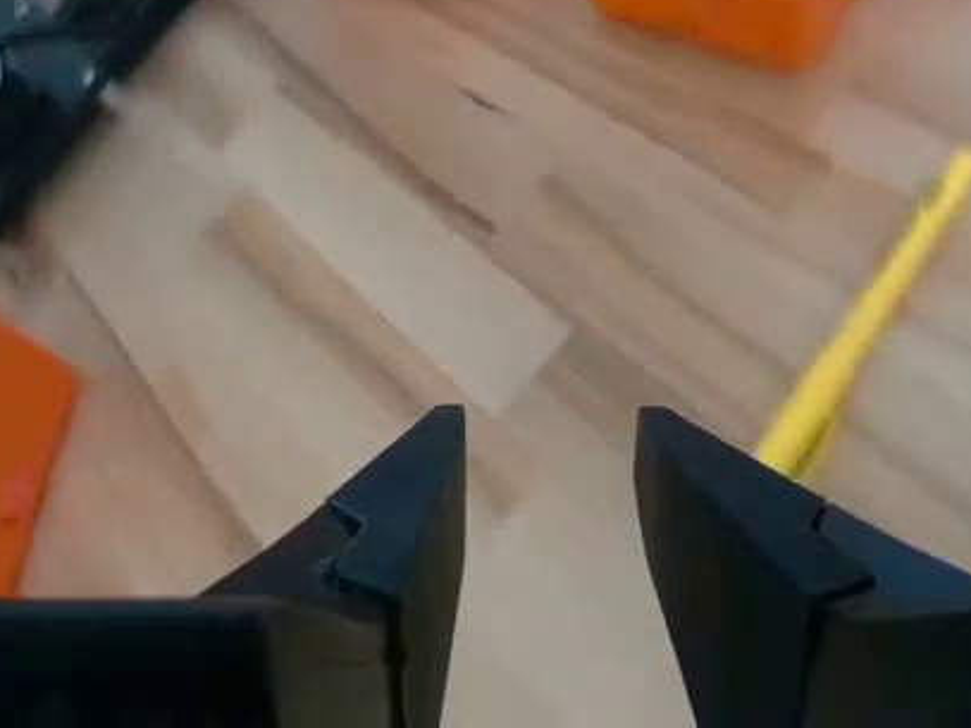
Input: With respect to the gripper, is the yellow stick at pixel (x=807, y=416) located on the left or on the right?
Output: right
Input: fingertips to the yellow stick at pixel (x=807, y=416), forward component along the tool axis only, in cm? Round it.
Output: 10
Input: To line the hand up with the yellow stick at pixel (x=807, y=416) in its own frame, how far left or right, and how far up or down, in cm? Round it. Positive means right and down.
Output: (8, 5)
